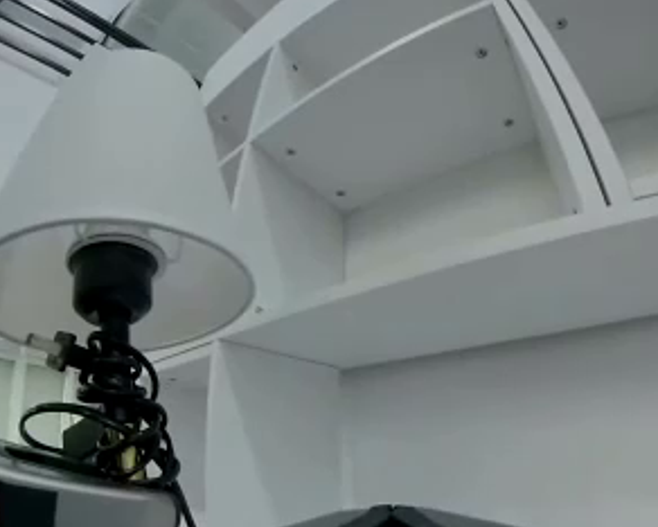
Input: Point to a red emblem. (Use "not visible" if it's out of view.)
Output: not visible
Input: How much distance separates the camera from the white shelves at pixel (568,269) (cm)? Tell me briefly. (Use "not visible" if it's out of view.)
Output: Roughly 22.1 centimeters.
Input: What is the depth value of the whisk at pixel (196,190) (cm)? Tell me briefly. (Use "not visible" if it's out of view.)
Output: not visible
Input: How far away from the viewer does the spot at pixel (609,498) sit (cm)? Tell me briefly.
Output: 24.0 centimeters, roughly.
